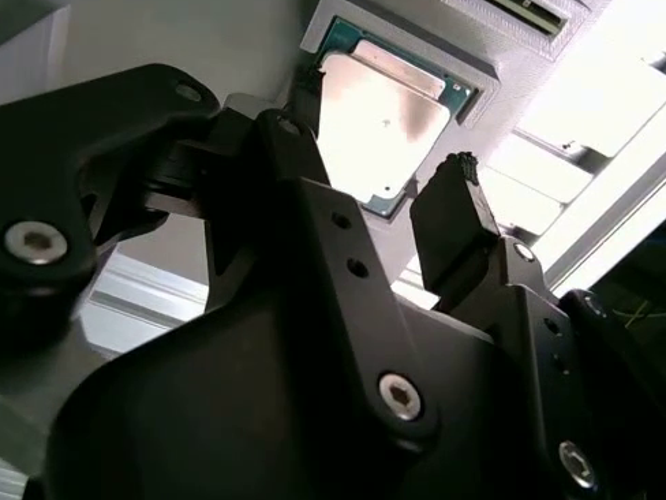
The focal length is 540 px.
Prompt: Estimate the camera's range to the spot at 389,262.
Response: About 21.8 cm

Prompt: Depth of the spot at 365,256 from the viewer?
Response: About 8.9 cm

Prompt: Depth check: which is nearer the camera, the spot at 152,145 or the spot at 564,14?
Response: The spot at 152,145

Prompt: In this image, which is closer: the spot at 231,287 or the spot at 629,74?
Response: The spot at 231,287

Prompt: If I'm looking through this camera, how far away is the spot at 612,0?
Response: About 15.1 cm

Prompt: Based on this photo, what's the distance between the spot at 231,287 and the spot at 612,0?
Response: About 13.4 cm

